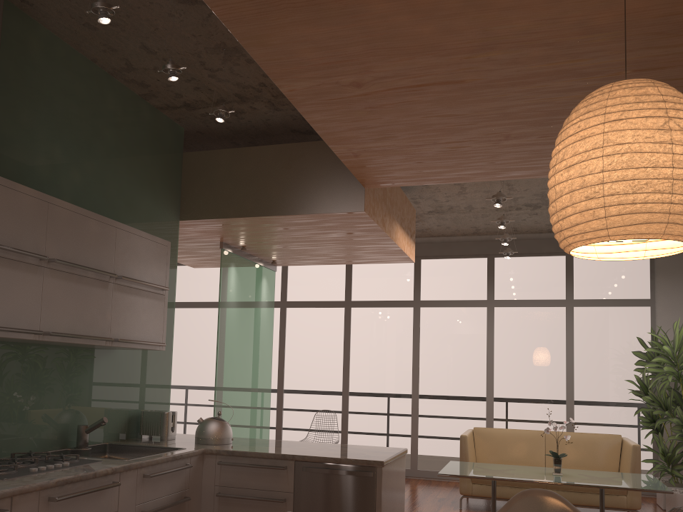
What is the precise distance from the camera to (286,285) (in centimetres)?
959

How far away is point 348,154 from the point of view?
13.4 ft

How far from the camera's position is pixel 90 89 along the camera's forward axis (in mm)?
4219

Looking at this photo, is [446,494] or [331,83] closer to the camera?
[331,83]

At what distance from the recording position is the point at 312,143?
16.3 feet

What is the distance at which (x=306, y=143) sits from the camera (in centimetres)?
499

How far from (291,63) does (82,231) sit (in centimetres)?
151

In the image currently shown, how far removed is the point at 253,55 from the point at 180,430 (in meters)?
7.97

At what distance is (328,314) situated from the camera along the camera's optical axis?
9316 mm

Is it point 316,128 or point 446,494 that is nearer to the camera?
point 316,128

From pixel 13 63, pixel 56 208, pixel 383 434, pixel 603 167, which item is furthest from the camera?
pixel 383 434

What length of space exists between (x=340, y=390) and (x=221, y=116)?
5.85 meters

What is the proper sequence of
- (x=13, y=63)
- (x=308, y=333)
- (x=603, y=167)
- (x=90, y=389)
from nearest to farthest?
(x=603, y=167), (x=13, y=63), (x=90, y=389), (x=308, y=333)

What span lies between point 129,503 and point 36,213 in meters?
1.58

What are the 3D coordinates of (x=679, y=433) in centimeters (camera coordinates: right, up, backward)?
(340, -179, -625)

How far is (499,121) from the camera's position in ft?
11.5

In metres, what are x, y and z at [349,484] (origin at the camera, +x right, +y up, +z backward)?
(0.04, -1.37, -3.68)

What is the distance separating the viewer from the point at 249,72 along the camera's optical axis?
435cm

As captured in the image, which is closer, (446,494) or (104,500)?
(104,500)

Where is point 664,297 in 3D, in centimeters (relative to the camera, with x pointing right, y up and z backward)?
(412, -53, -808)

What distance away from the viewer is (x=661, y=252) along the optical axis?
1.83 meters

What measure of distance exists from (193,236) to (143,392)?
1668 millimetres

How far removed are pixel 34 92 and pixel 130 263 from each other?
111 cm
